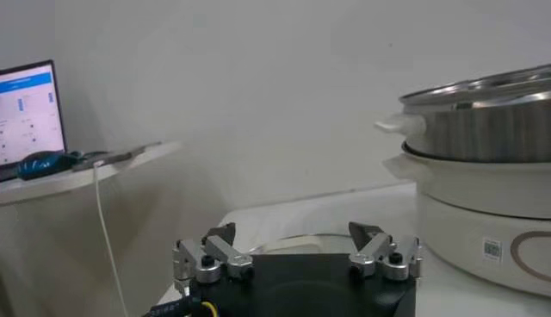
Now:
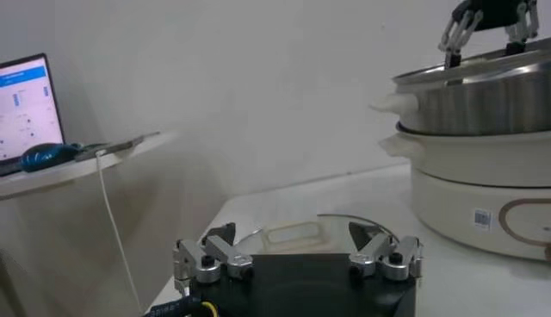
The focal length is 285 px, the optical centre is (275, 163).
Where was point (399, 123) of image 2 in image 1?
[405, 143]
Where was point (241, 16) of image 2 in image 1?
[248, 30]
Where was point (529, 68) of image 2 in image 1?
[544, 95]
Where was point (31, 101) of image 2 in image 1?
[35, 106]
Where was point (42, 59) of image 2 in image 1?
[49, 66]
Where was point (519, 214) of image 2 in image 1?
[532, 247]
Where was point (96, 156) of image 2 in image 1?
[94, 167]
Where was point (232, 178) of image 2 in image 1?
[233, 191]
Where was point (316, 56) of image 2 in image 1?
[322, 71]
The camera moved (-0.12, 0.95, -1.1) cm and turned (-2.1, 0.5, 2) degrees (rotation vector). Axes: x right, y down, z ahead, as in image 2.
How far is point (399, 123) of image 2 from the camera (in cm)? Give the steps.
In image 1: (405, 143)
Lens distortion: small
With the camera's turn undone = (405, 143) rotated by (2.1, -0.5, -2) degrees = (402, 128)
Parallax in y = 128 − 123 = 5 px, too small to triangulate
Estimated depth ≈ 41.7 cm
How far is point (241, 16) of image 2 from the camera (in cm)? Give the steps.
In image 1: (248, 30)
Lens distortion: small
With the camera's turn undone = (248, 30) rotated by (2.1, -0.5, -2) degrees = (240, 18)
Parallax in y = 18 − 16 = 2 px, too small to triangulate
Estimated depth ≈ 67.9 cm
